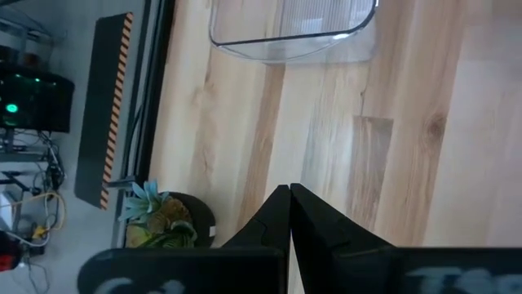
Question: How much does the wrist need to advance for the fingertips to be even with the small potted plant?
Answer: Approx. 149 millimetres.

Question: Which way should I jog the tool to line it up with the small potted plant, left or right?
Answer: Left.

